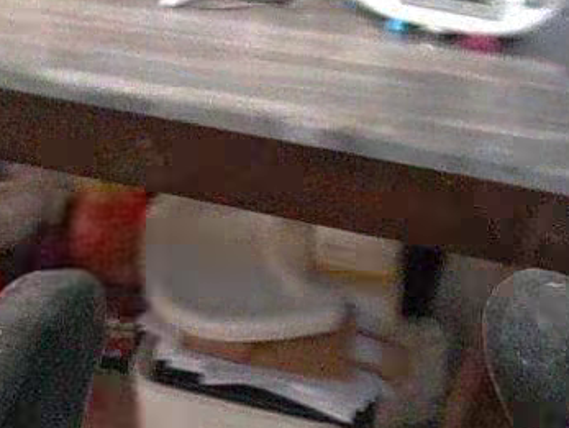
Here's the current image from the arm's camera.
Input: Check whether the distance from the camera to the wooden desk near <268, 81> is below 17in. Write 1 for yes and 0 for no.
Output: 0
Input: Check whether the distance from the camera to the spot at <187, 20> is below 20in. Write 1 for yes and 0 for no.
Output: 0
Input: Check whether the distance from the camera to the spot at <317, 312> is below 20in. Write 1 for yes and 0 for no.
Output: 0
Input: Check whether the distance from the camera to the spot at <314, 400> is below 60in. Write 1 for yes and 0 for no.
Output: 1
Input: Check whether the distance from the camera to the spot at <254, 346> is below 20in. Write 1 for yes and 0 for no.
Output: 0
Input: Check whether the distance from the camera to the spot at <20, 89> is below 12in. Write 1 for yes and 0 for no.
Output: 0
